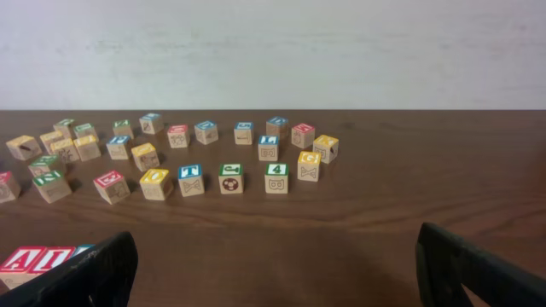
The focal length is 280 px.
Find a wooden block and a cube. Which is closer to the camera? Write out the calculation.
Wooden block: at (23, 146), depth ≈ 46.1 cm
Cube: at (277, 169), depth ≈ 37.2 cm
Compare the depths: 37.2 < 46.1
Closer to the camera: cube
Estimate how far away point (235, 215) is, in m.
0.34
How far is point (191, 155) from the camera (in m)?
0.47
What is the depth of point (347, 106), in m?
0.61
